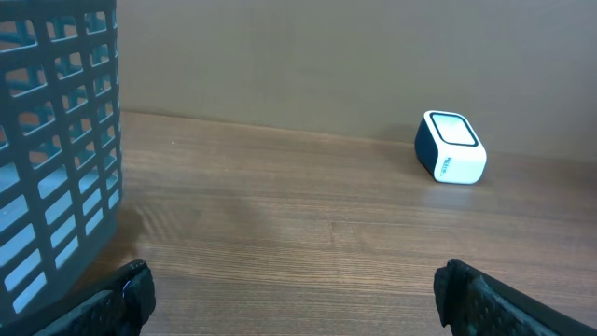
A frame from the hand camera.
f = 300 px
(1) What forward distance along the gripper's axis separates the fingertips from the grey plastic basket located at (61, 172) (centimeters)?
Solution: Still 12.4 centimeters.
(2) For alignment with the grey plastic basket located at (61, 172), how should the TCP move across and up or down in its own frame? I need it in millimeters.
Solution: Aligning the claw with the grey plastic basket located at (61, 172) in the gripper's own frame takes 174 millimeters left and 26 millimeters down.
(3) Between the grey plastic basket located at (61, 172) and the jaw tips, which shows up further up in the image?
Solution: In the image, the grey plastic basket located at (61, 172) appears further up.
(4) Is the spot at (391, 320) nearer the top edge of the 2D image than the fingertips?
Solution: No.
